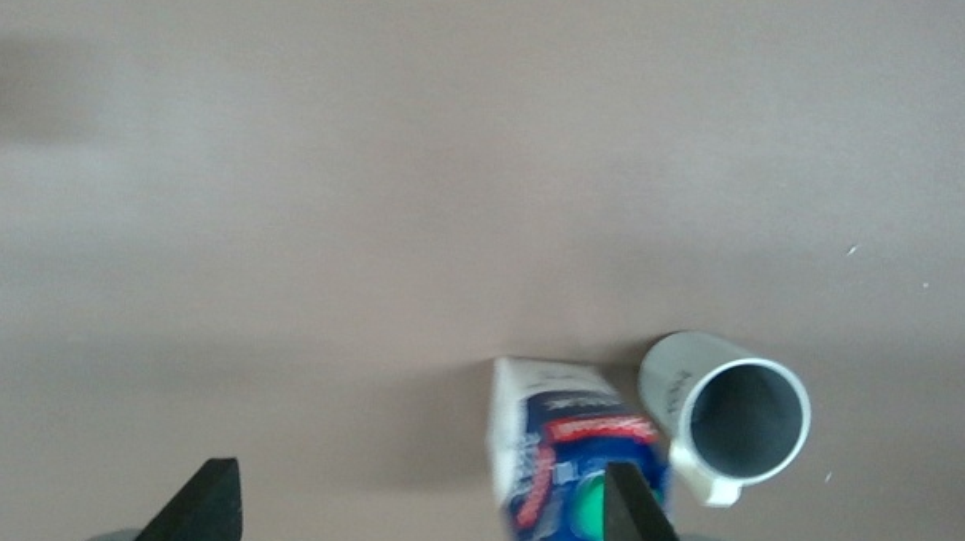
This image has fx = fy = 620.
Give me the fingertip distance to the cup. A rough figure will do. 37 cm
